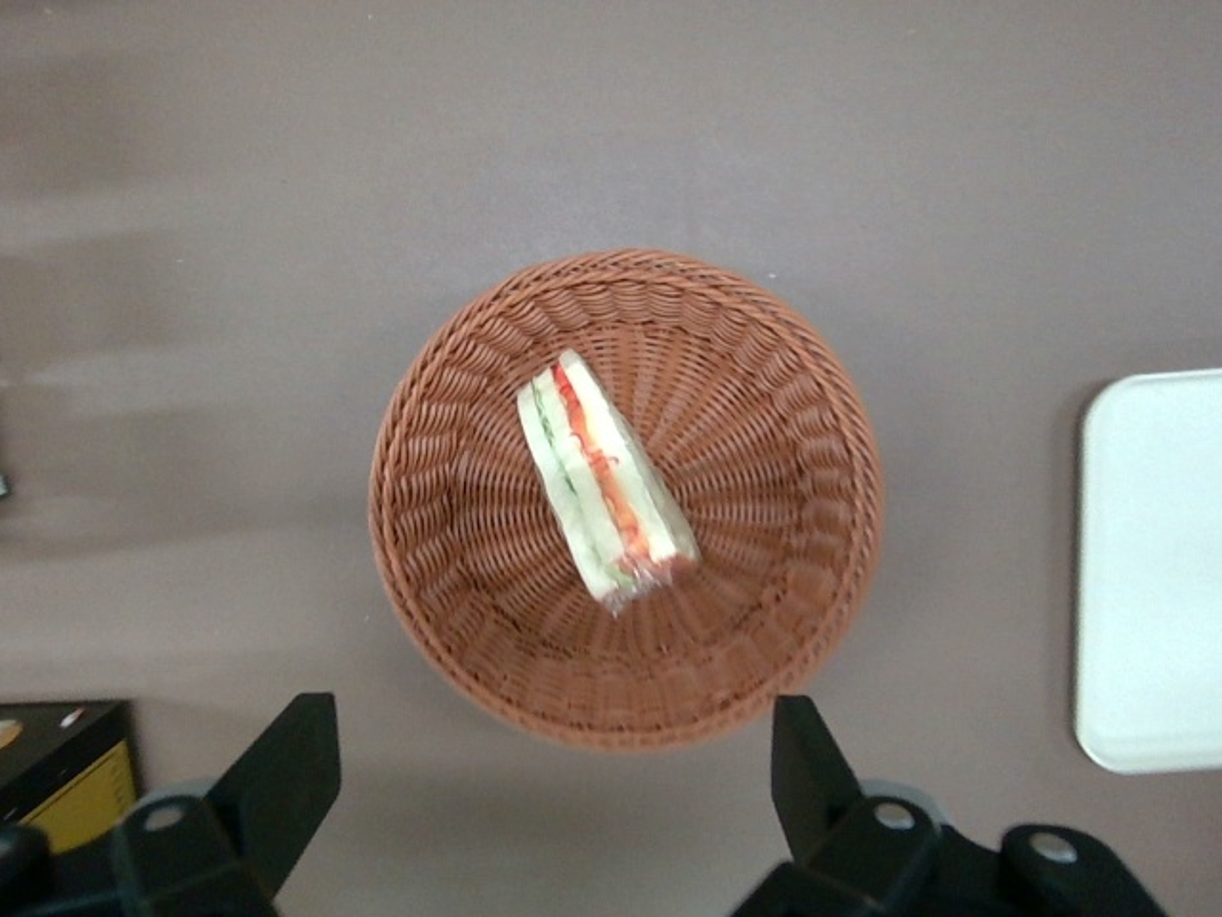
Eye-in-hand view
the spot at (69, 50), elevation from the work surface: 0 millimeters
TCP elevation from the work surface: 316 millimeters
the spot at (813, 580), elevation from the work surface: 38 millimeters
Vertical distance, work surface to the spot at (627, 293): 43 millimeters
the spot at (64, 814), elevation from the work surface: 68 millimeters
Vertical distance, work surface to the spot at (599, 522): 117 millimeters
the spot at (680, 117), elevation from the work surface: 0 millimeters
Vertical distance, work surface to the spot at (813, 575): 37 millimeters
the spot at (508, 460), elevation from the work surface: 15 millimeters
